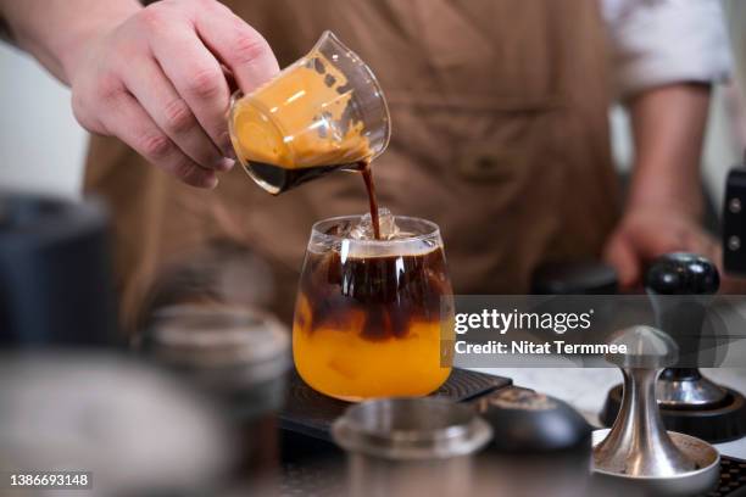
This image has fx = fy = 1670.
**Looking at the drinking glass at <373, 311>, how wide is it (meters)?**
Around 0.082 meters

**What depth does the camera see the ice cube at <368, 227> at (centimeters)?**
Around 90.7 centimeters

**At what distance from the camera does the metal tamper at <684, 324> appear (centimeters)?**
Around 97.5 centimeters

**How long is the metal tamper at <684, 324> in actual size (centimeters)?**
Around 9.0 centimeters

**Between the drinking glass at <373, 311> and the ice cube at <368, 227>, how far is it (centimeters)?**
Around 5.4 centimeters

